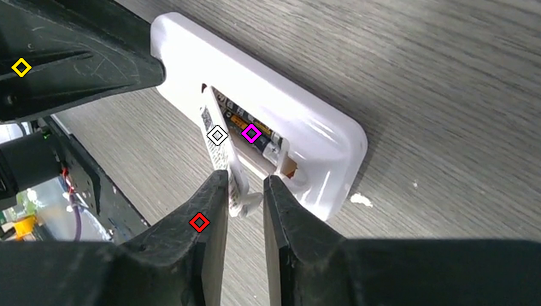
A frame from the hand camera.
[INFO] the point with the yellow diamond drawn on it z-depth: 15.8 centimetres.
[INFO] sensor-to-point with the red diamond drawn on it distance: 9.0 centimetres.
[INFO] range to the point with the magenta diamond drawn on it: 16.3 centimetres.
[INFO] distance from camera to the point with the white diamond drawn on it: 16.0 centimetres.
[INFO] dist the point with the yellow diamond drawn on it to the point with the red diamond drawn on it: 12.9 centimetres.
